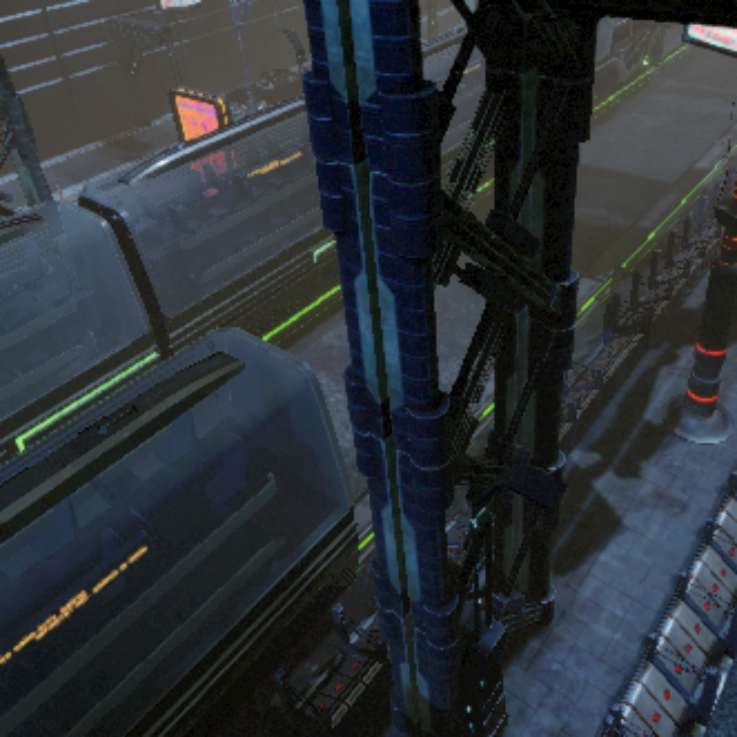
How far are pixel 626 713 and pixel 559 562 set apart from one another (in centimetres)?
297

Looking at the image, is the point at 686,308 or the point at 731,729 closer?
the point at 731,729

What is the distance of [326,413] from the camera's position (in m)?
10.8

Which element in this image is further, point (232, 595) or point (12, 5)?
point (12, 5)

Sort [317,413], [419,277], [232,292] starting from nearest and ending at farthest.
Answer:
1. [419,277]
2. [317,413]
3. [232,292]

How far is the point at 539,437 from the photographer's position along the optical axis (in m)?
9.75

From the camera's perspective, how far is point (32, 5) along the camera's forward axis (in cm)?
2703

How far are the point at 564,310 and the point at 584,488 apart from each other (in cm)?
703

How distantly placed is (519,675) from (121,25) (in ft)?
94.6

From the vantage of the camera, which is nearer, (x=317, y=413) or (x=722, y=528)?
(x=317, y=413)

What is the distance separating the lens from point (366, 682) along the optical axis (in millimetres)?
11207

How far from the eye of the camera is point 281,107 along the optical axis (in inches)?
694

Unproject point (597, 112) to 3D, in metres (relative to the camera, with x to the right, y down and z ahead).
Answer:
(10.70, -12.02, 31.38)

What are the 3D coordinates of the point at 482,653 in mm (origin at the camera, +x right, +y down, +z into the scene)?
(1418, 3404, 9444)

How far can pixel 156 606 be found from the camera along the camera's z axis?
38.6 ft

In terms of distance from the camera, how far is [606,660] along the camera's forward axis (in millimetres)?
11832

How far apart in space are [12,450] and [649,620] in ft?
39.4

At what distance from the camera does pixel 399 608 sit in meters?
9.18

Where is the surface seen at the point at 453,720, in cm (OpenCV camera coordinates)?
(114, 452, 1028)

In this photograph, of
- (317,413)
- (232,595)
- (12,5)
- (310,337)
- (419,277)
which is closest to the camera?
(419,277)

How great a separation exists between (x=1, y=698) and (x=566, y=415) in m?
10.0

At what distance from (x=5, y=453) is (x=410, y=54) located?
12.8 metres

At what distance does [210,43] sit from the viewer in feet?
110
